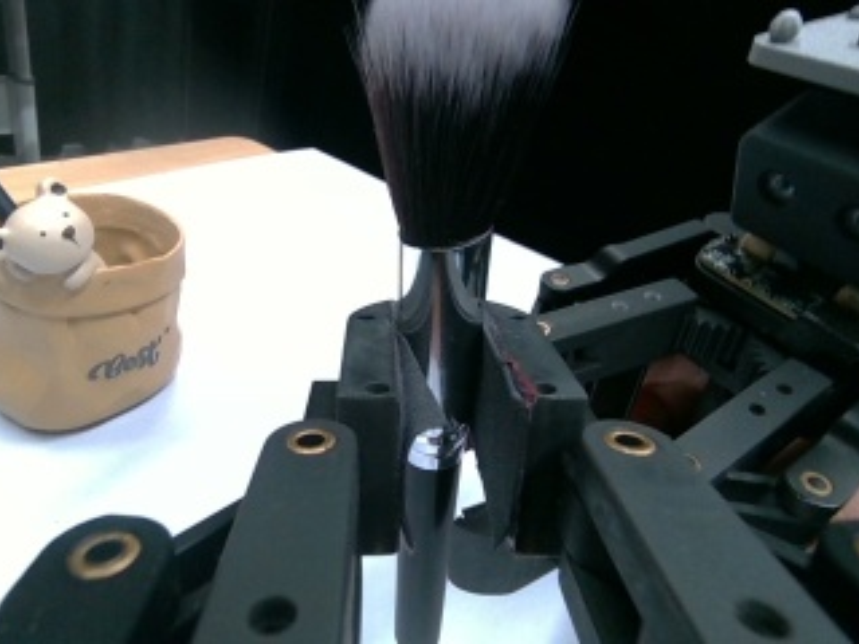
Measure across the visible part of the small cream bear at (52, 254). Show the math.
Actual size ≈ 3.1 cm
Opposite edges: (14, 210), (78, 285)
Size in the image = √((78 - 14)² + (285 - 210)²) = 99 px
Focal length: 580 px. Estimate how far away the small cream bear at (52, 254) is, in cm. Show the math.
Depth = focal length × actual size / size in the image = 580 × 3.1 / 99 = 18.2 cm
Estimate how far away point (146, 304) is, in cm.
23.5
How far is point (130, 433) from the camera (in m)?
0.254
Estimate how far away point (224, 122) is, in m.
1.405
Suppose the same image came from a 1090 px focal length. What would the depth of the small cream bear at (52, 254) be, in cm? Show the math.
Depth = focal length × actual size / size in the image = 1090 × 3.1 / 99 = 34.1 cm
